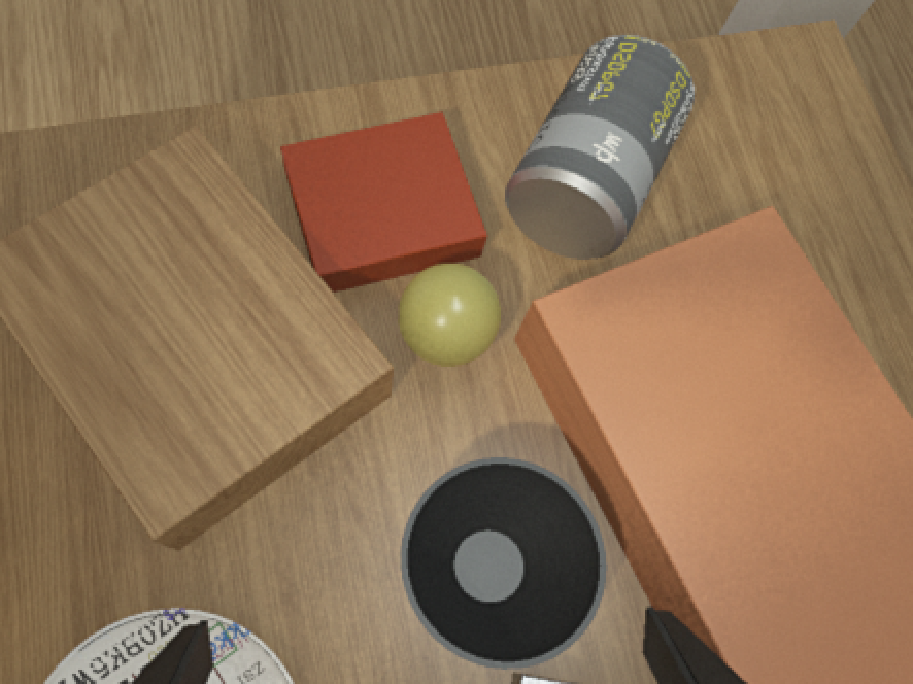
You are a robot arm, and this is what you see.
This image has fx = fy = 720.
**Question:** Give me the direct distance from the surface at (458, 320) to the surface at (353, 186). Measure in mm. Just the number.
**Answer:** 114

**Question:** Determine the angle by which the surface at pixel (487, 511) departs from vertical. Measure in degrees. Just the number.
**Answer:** 37

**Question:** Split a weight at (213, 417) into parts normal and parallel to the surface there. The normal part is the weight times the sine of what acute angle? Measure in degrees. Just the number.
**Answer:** 90

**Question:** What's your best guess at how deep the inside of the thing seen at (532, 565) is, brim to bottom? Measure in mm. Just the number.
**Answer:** 45

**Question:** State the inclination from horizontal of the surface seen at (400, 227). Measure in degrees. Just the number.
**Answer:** 0

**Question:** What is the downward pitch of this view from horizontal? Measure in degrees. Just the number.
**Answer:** 67

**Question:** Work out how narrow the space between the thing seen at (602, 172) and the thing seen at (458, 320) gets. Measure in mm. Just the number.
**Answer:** 51

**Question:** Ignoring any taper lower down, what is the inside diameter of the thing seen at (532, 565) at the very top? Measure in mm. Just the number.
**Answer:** 92

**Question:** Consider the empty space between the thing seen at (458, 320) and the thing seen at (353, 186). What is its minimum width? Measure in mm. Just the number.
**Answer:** 15

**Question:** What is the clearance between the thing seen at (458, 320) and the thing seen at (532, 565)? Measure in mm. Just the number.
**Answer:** 60

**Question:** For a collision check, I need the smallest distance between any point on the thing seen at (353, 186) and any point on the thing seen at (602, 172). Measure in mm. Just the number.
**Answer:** 17

